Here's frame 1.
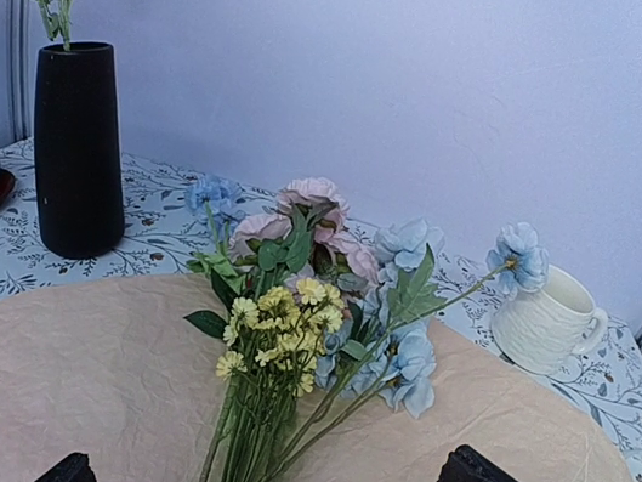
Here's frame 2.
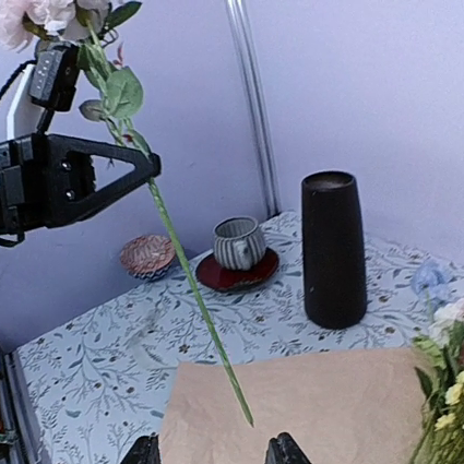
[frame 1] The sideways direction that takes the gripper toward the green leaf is left.
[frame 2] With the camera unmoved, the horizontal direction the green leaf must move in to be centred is right.
